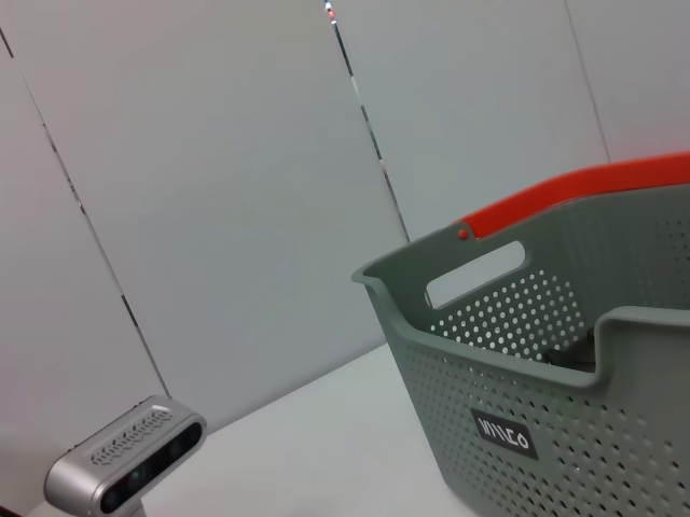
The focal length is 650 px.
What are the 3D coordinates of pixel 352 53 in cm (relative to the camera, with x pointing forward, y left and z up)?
(89.7, 0.0, 28.3)

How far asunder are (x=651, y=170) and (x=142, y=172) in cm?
58.1

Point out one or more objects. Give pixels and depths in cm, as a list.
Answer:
- bin (560, 378): 31.4 cm

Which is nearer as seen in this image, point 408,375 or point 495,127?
point 408,375

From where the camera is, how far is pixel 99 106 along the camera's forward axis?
80.0 cm

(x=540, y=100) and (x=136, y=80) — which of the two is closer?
(x=540, y=100)

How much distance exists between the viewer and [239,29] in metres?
0.84

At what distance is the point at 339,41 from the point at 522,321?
0.48 meters

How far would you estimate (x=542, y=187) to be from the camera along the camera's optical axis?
0.60 meters

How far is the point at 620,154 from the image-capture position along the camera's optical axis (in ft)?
1.94

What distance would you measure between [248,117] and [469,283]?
14.53 inches

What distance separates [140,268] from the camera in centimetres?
82.8

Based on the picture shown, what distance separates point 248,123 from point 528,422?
1.998ft

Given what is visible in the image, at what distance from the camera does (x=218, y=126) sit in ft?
2.77

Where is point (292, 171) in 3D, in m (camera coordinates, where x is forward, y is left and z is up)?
(0.879, 0.080, 0.119)

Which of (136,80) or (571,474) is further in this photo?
(136,80)

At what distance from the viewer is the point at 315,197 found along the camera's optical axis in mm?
892

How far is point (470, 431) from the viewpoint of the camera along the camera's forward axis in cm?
43.4
